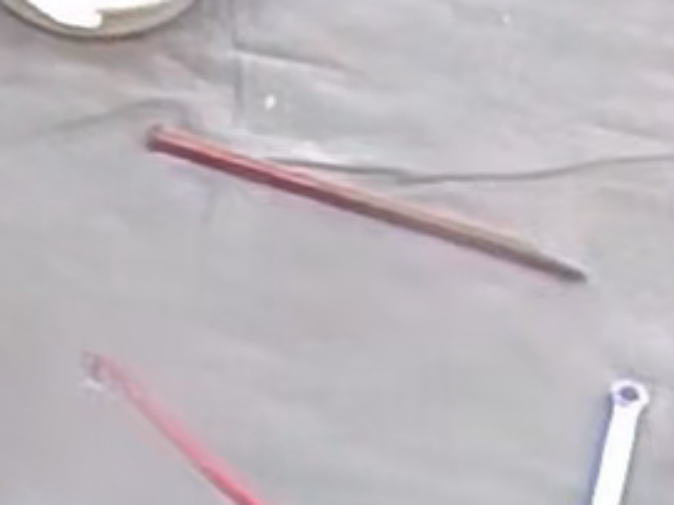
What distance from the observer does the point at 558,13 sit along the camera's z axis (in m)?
1.153

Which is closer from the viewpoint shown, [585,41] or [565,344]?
[565,344]

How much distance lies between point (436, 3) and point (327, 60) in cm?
8.7

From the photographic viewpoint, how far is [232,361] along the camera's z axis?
38.83 inches

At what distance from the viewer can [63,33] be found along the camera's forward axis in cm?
111.4

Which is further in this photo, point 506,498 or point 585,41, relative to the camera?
point 585,41

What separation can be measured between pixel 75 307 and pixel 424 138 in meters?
0.243

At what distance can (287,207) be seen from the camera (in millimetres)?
1058

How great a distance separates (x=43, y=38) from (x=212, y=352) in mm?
258

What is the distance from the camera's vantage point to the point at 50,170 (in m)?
1.065

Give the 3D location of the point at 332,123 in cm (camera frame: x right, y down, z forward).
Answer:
(-0.3, -8.0, 109.6)

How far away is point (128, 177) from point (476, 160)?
0.696 ft

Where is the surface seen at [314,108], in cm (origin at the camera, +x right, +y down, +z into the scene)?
(-1.4, -9.0, 110.2)

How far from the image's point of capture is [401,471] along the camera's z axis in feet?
3.127

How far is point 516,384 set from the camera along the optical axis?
3.179 feet

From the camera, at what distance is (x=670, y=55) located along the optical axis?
44.81 inches

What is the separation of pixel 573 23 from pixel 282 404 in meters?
0.343

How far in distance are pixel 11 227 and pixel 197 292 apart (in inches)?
4.94

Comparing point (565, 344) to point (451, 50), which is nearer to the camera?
point (565, 344)

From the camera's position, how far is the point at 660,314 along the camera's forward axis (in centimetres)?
98.0

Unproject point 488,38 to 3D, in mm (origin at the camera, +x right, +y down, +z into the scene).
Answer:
(97, -138, 1143)
